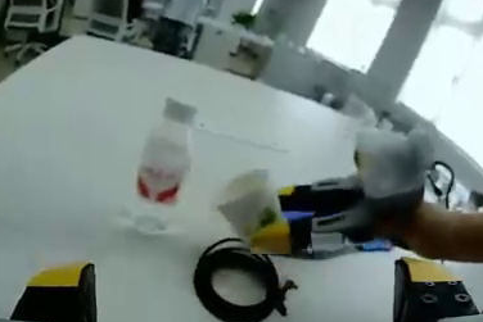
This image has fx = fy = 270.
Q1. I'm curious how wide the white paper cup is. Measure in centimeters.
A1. 5.9

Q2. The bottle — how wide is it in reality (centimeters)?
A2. 4.8

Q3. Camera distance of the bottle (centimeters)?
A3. 26.5

